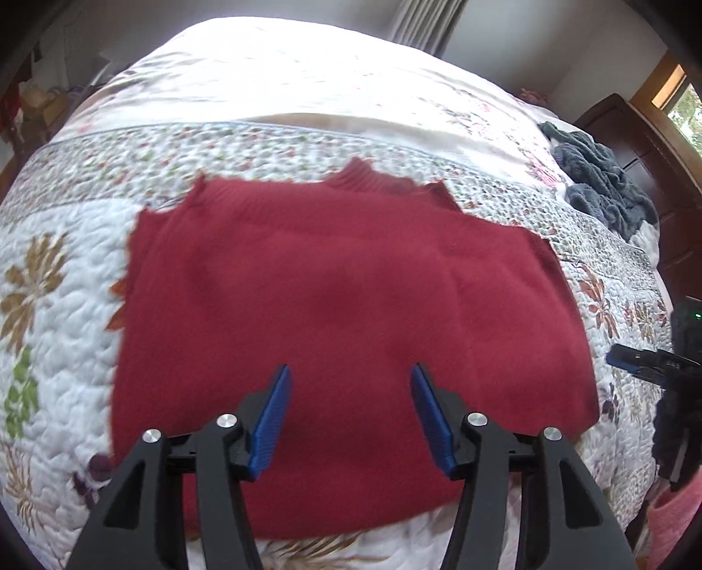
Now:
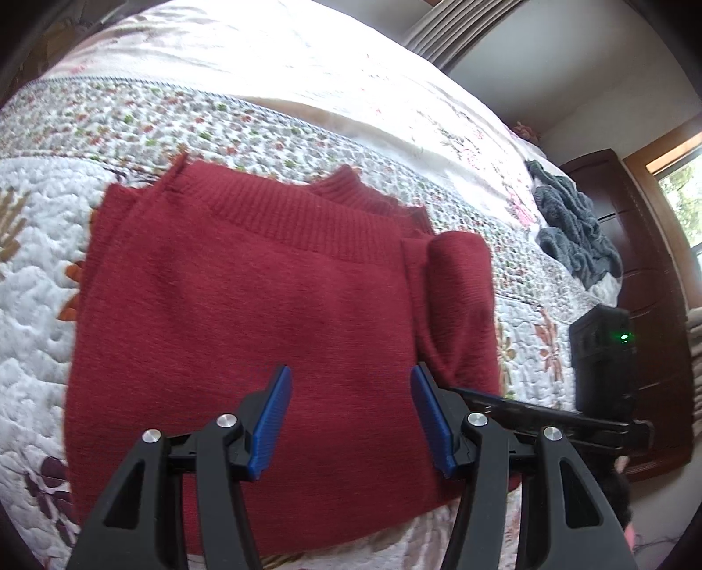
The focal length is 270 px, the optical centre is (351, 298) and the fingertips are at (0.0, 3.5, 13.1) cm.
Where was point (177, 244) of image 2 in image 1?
[207, 248]
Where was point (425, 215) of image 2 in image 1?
[445, 190]
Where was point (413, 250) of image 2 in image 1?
[438, 221]
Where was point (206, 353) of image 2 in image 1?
[243, 337]
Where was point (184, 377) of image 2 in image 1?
[223, 362]
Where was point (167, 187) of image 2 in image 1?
[192, 205]
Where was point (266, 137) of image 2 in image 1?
[277, 148]
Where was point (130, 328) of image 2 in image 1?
[170, 326]
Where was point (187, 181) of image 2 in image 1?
[208, 196]
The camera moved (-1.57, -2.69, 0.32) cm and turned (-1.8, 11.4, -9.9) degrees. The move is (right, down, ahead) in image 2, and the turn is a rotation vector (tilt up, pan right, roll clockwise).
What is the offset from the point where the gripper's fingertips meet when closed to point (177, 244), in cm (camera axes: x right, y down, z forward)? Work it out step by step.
Same point in image 1: (207, 248)
Lens distortion: noticeable, but triangulation still works here
With the camera's turn undone = (207, 248) rotated by (1.8, -11.4, 9.9) degrees = (141, 199)
Shift in y = 199 - 244 = -45 px
Pixels from centre = 199 - 298 = -99 px
Depth = (focal length * move down - pixels from centre * move ahead) / shift = (270 * (-2.69) - (-99) * 0.32) / (-45) = (-726.3 - (-31.68)) / (-45) = -694.62 / (-45) = 15.4 cm
Right of the camera ~ -11.8 cm
Down from the camera ~ -3.7 cm
Offset = (right, down, depth) - fingertips = (-11.8, -3.7, 15.4) - (0.0, 3.5, 13.1) = (-11.8, -7.2, 2.3) cm
Between the fingers? no
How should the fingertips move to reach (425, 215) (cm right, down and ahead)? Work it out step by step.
Same point in image 1: (445, 190)
Lens distortion: too large to triangulate
Depth ~ 30.4 cm
Right of the camera ~ 9.0 cm
Down from the camera ~ -9.8 cm
Offset = (right, down, depth) - fingertips = (9.0, -9.8, 30.4) - (0.0, 3.5, 13.1) = (9.0, -13.3, 17.3) cm
Between the fingers? no
